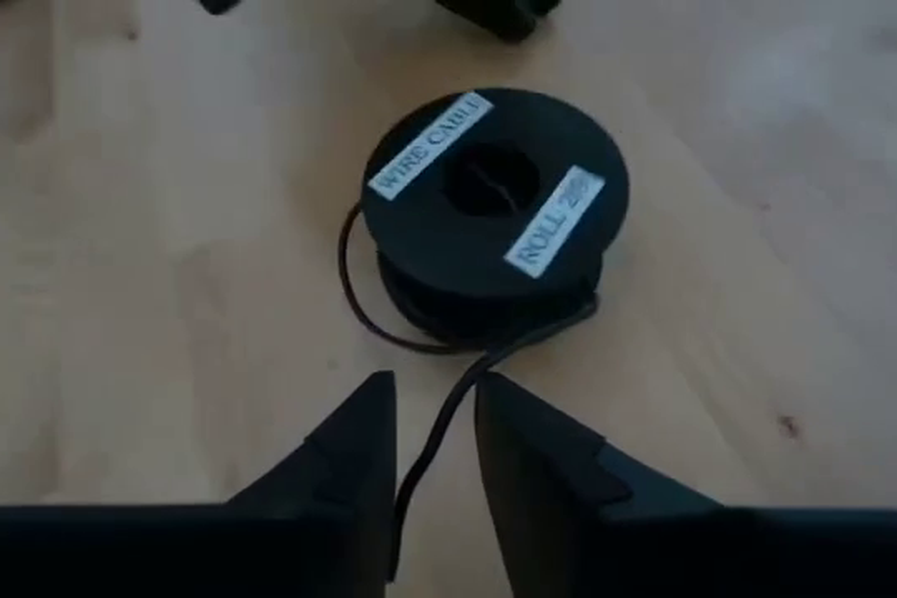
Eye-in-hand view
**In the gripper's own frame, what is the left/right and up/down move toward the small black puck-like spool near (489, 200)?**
right: 1.6 centimetres, then up: 3.1 centimetres

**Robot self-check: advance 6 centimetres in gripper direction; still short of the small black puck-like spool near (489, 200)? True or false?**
false

